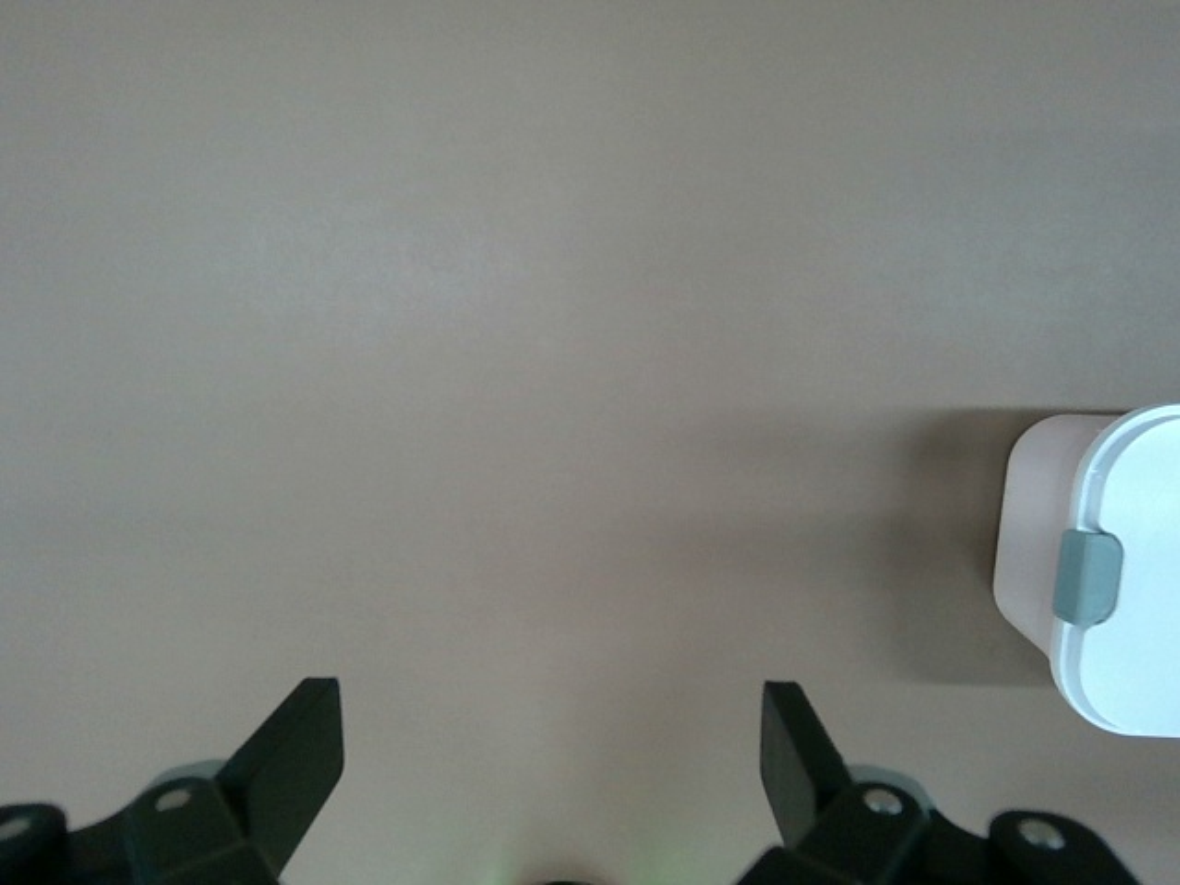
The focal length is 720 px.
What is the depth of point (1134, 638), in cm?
48.9
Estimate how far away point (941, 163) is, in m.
0.58
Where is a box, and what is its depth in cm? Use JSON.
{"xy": [1107, 590], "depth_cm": 47.8}
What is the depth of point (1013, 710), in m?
0.65
